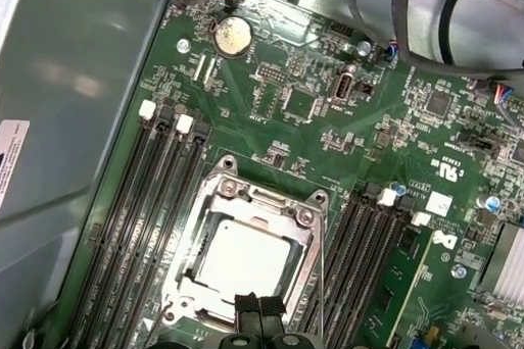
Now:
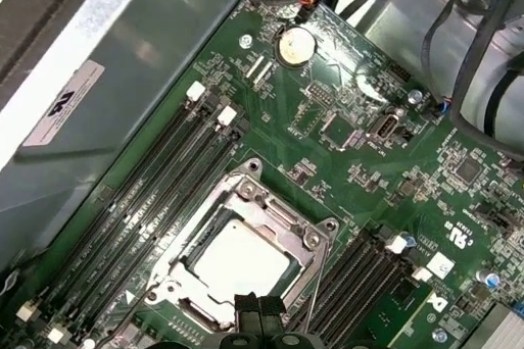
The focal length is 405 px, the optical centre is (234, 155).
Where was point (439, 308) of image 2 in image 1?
[451, 245]
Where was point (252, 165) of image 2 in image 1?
[227, 163]
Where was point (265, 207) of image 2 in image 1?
[250, 200]
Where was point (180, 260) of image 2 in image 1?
[185, 275]
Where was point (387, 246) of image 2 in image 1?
[379, 201]
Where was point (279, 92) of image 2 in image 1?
[230, 85]
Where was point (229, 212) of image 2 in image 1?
[217, 215]
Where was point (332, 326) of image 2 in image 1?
[351, 293]
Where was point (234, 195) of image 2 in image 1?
[217, 197]
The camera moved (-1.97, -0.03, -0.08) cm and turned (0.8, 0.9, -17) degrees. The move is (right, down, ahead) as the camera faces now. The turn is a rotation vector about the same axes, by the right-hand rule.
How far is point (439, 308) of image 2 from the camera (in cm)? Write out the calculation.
In image 1: (451, 245)
Lens distortion: small
Without the rotation = (451, 245) rotated by (-0.8, -0.9, 17) degrees = (407, 309)
Parallax in x = 407 - 439 = -32 px
Pixels from centre = 407 - 234 = 173 px
Depth = (focal length × move right - pixels from centre × move ahead) / parallax = (405 × (-1.97) - 173 × (-0.08)) / (-32) = (-797.85 - (-13.84)) / (-32) = -784.01 / (-32) = 24.5 cm
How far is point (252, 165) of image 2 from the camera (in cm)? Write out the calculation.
In image 1: (227, 163)
Lens distortion: small
Without the rotation = (227, 163) rotated by (-0.8, -0.9, 17) degrees = (218, 165)
Parallax in x = 218 - 252 = -34 px
Pixels from centre = 218 - 234 = -16 px
Depth = (focal length × move right - pixels from centre × move ahead) / parallax = (405 × (-1.97) - (-16) × (-0.08)) / (-34) = (-797.85 - 1.28) / (-34) = -799.13 / (-34) = 23.5 cm
